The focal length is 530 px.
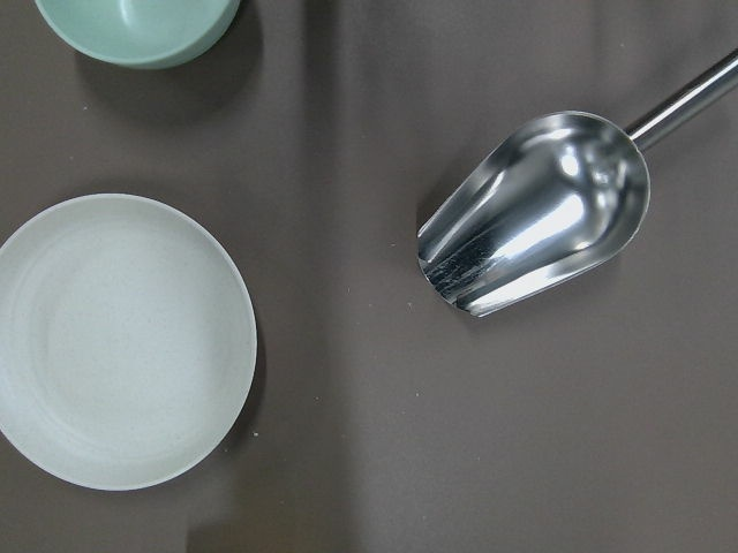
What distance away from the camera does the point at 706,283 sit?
14.10 inches

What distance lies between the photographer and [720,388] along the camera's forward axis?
0.361 metres

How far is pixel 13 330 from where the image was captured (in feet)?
1.205

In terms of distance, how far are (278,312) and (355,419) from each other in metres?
0.092

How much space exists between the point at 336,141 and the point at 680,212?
237mm

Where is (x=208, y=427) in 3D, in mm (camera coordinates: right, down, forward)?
(-112, 107, 369)

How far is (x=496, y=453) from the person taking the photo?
369 millimetres

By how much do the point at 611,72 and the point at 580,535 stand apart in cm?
31.7

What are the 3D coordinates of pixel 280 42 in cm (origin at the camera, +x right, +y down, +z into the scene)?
(-6.0, -15.9, 36.3)

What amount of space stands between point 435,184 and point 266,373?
0.577 feet

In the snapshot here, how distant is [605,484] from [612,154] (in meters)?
0.223

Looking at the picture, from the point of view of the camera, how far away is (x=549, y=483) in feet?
1.207

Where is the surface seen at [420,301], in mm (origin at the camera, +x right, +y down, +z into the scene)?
(35, 18, 366)

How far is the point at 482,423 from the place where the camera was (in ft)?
1.208

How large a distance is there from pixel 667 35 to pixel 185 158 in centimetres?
33.5

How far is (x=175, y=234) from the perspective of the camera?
1.202 ft

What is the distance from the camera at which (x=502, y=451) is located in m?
0.368

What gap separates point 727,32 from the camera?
0.350 metres
